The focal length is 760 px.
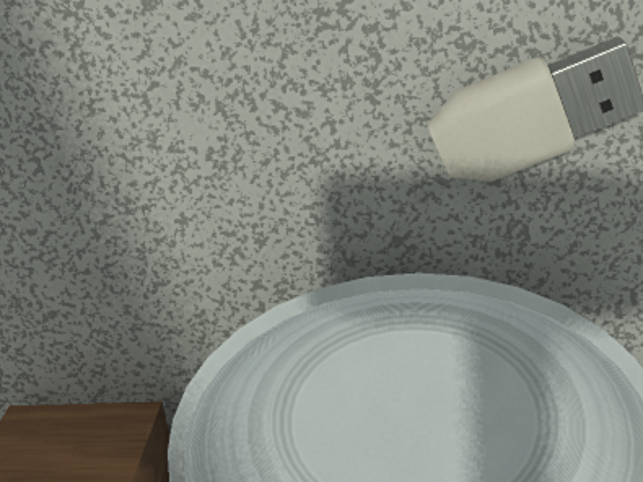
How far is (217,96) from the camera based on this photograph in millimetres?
129

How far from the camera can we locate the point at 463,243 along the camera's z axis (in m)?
0.140

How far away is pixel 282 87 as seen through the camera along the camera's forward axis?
0.128 metres

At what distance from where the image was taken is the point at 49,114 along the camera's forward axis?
0.133 meters

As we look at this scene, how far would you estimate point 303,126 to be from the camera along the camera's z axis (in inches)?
5.15

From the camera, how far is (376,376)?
0.151 metres

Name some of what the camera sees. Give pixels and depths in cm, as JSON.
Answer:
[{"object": "bowl", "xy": [422, 445], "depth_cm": 15.9}, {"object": "plug", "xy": [534, 111], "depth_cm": 11.9}]

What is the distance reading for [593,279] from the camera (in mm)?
142

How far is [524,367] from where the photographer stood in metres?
0.147

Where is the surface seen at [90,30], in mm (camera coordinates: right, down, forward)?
(-38, -35, 125)
